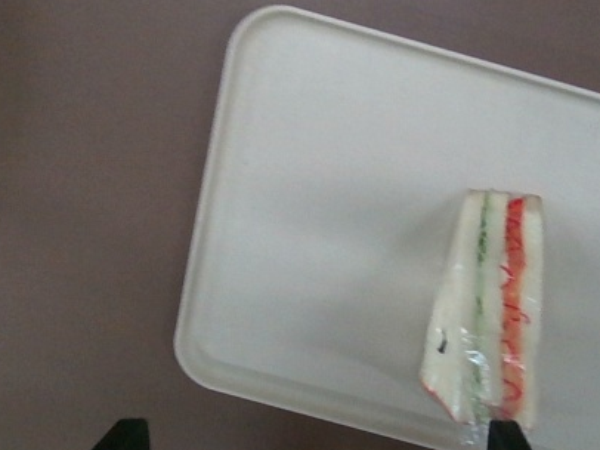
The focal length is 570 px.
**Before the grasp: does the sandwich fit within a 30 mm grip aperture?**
no

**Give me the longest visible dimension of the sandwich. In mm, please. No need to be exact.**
166 mm

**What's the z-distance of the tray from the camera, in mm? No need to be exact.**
378 mm

